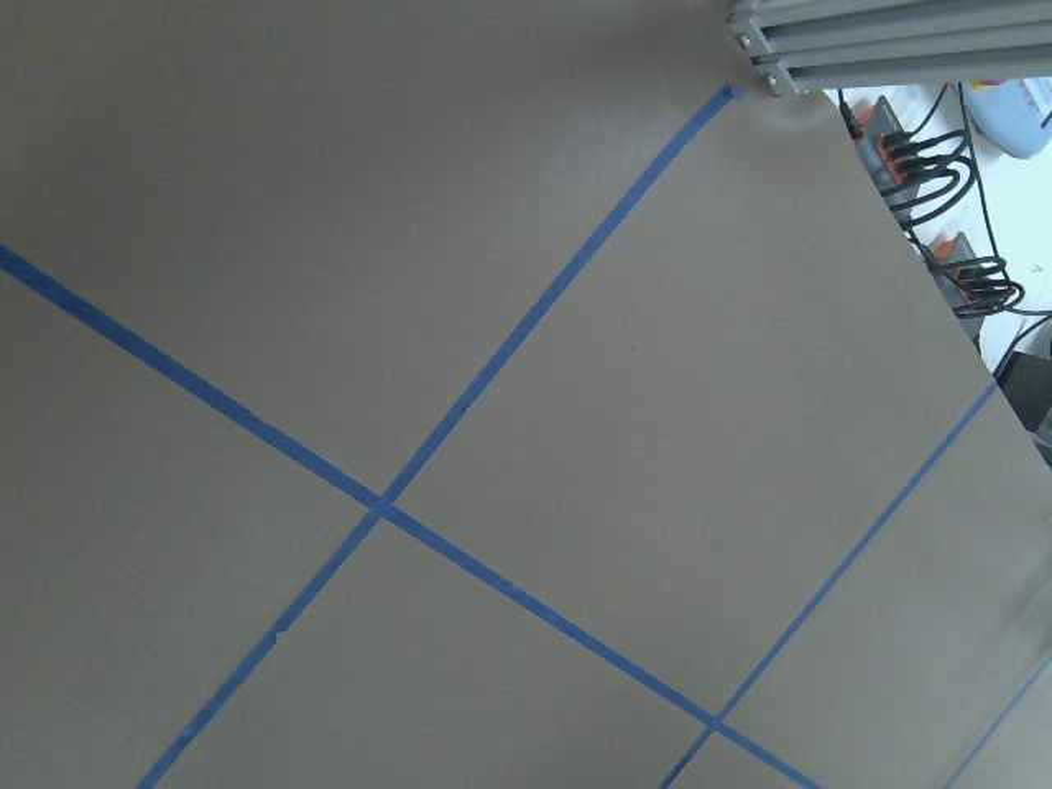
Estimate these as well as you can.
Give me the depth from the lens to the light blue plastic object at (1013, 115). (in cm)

70

